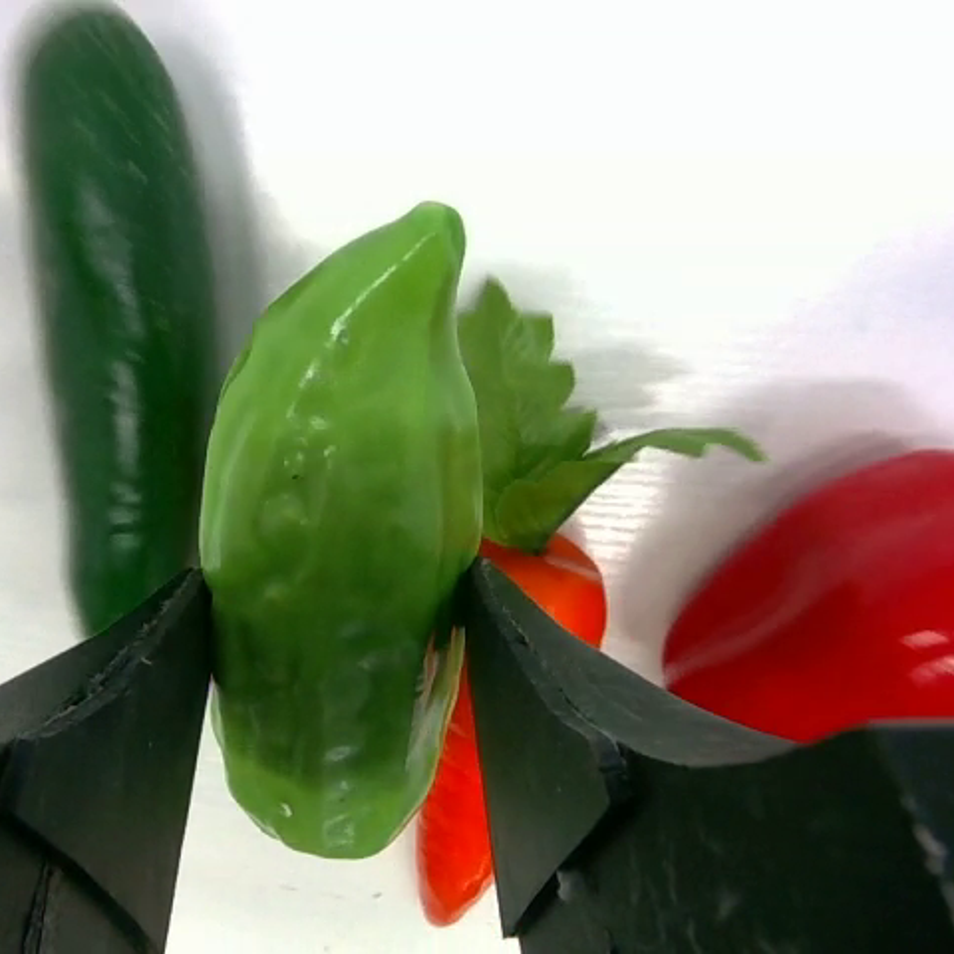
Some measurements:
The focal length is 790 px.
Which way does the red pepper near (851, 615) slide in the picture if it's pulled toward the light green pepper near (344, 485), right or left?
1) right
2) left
2) left
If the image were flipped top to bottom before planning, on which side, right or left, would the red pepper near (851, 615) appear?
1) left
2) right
2) right
